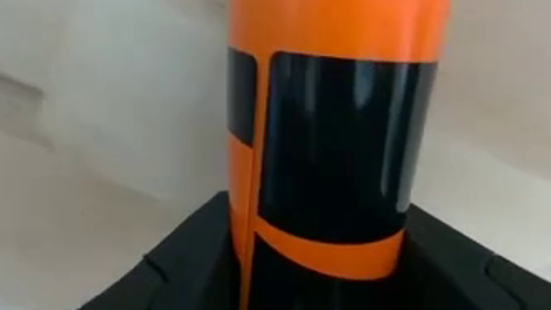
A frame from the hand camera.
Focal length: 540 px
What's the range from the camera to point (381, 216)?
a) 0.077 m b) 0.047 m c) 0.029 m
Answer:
a
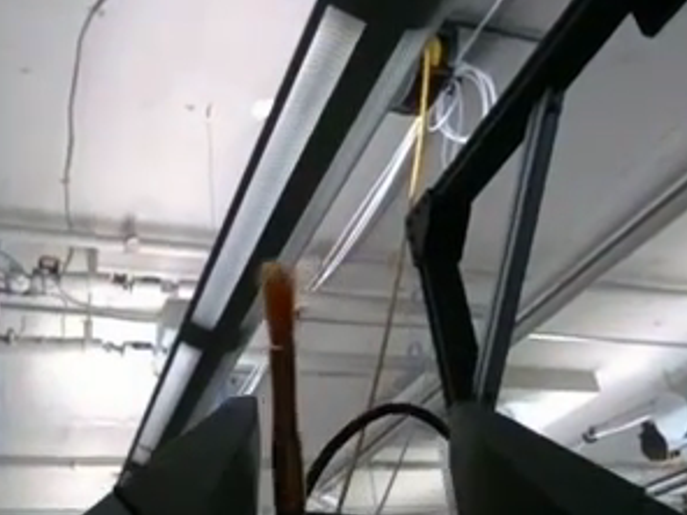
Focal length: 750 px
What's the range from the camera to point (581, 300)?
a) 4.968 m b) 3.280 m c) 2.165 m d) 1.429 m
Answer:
b
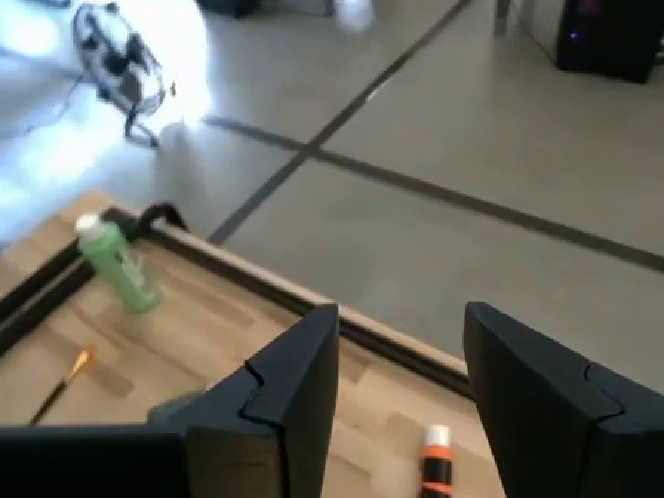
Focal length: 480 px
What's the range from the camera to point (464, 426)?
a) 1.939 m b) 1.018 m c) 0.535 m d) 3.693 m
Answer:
c
